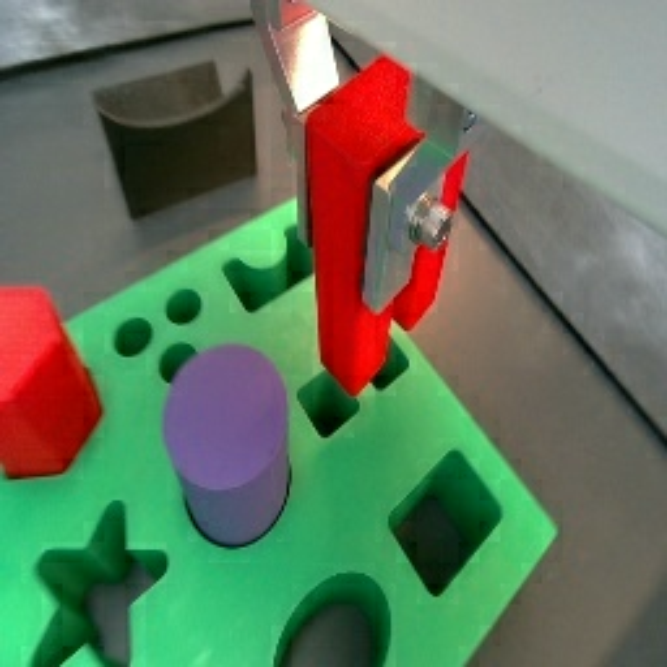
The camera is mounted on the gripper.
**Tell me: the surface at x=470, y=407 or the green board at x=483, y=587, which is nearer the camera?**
the green board at x=483, y=587

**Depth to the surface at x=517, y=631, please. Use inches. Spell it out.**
nine inches

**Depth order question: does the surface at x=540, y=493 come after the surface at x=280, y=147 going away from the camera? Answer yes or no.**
no

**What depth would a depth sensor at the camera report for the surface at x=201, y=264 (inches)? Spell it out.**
ten inches

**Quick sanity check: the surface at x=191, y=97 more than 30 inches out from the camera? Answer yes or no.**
no

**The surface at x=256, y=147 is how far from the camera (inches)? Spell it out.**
sixteen inches

